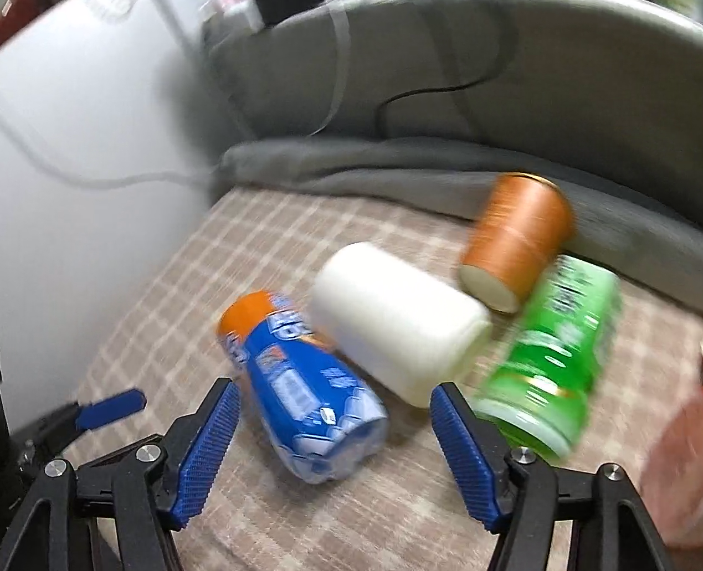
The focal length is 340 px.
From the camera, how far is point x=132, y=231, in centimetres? 40.7 centimetres from the camera.
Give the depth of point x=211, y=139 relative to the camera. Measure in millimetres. 469 millimetres or so.
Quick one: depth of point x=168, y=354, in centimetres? That's 30.2 centimetres.
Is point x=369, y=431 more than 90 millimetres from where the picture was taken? yes
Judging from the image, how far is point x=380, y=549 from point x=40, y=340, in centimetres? Looks like 47.4 centimetres.
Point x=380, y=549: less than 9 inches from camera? yes
